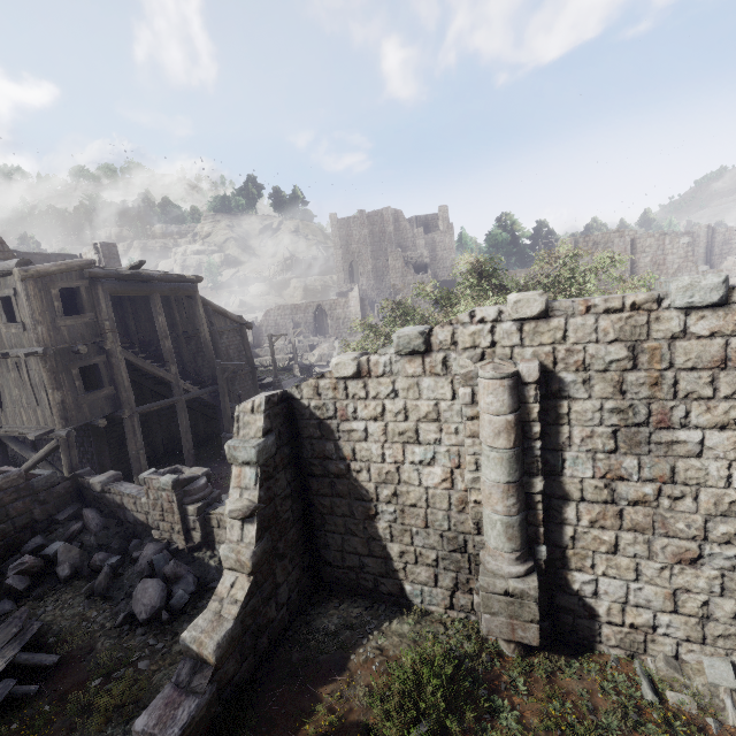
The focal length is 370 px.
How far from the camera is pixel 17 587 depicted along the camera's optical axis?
9.59 meters

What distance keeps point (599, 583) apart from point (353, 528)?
4.94 meters

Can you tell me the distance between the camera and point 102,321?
14102mm

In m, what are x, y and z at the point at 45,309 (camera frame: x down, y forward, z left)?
(-1.99, 12.59, 11.03)

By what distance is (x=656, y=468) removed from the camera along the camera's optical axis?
19.8ft

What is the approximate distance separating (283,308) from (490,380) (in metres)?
42.8

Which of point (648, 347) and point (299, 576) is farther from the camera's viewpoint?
point (299, 576)

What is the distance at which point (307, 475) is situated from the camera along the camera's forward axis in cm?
879

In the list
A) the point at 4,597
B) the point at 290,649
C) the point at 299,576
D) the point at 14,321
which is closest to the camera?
the point at 290,649

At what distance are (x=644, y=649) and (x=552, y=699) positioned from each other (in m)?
1.99

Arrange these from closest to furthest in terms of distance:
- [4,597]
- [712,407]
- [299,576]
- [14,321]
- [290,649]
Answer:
1. [712,407]
2. [290,649]
3. [299,576]
4. [4,597]
5. [14,321]

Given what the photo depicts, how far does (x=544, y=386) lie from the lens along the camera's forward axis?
254 inches

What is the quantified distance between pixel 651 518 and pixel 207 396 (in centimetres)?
1752

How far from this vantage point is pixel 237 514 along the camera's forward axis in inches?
286

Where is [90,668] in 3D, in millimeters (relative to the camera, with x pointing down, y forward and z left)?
(6301, 7711, 5819)

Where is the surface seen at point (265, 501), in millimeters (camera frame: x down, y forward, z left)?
(2779, 7633, 2135)

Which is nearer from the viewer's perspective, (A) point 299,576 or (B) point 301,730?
(B) point 301,730

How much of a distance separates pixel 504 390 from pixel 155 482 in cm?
983

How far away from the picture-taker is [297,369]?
36125 mm

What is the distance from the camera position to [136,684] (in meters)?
7.14

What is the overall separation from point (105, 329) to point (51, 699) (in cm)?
1126

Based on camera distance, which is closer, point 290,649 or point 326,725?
point 326,725

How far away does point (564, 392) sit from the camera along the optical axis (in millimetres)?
6344
